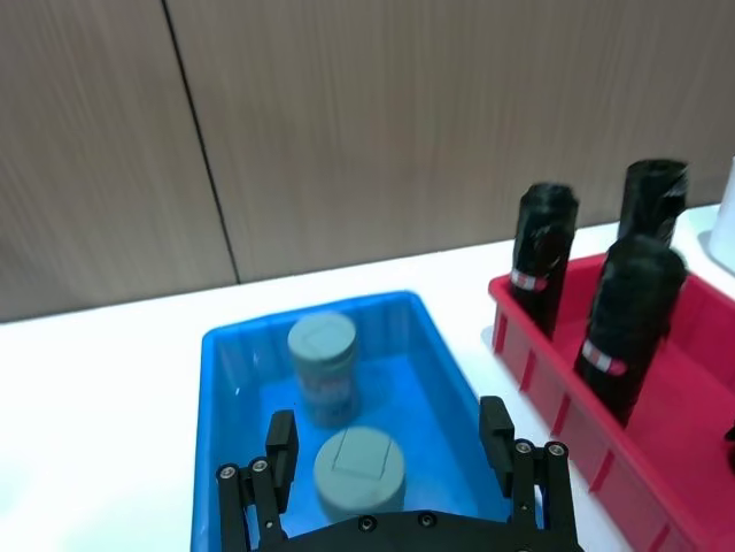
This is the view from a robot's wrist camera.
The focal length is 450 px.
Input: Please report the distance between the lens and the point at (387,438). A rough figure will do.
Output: About 0.25 m.
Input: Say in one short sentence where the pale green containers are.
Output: The pale green containers are inside the blue bin.
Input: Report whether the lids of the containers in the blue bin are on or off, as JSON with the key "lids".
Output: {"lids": "on"}
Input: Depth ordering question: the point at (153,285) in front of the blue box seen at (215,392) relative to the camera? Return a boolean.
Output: False
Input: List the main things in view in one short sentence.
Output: A blue bin, a red bin, two pale green lidded containers, several black cylindrical objects and a black gripper are on or above a white table, with a wood-look panel behind.
